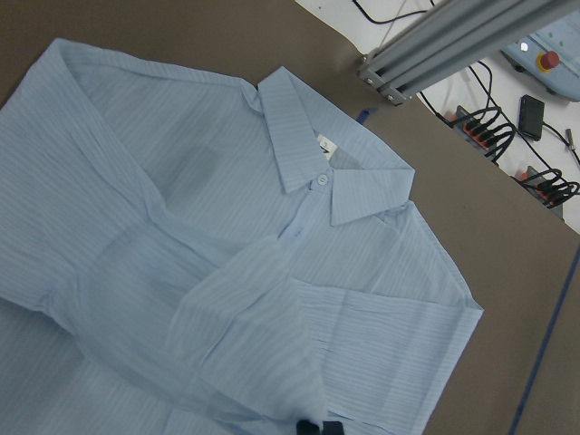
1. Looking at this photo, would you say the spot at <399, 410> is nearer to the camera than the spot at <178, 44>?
no
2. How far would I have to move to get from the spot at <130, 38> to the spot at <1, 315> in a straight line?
27.1 centimeters
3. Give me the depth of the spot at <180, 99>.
41.3 centimeters
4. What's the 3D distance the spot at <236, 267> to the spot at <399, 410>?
25.8 centimeters
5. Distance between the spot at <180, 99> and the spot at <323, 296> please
25.2 centimeters
